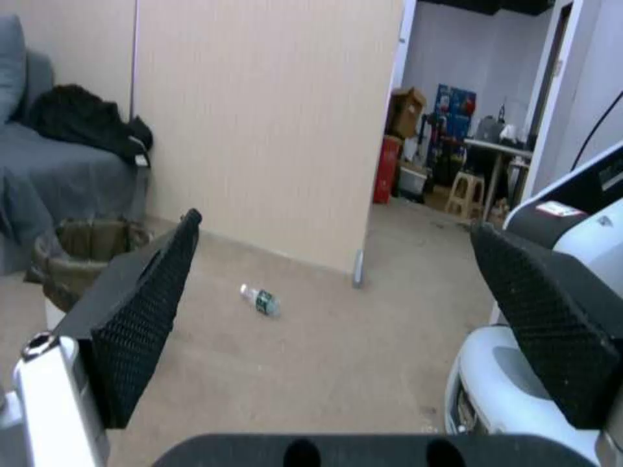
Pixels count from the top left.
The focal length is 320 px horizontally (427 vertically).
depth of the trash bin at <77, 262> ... 0.67 m
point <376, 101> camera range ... 1.56 m
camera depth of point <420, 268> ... 2.09 m
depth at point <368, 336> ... 1.23 m
